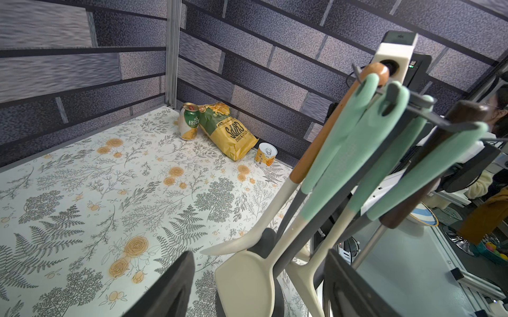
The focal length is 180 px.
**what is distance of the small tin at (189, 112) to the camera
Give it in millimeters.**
Approx. 598 mm

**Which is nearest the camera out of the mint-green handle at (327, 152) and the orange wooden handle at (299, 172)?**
The mint-green handle

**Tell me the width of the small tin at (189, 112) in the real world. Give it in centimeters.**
Approx. 6.9 cm

